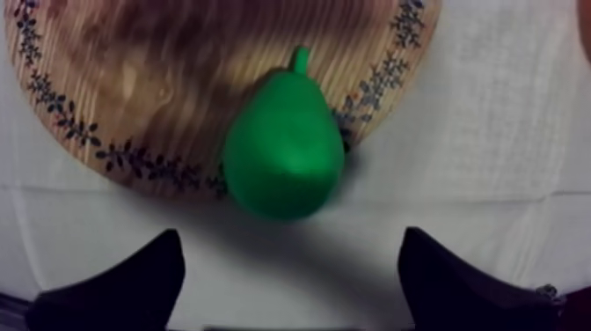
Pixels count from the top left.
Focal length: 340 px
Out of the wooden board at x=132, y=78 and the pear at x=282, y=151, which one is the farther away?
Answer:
wooden board
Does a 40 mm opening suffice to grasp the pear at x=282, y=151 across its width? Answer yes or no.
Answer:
No.
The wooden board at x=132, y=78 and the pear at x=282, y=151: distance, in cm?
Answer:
11.9
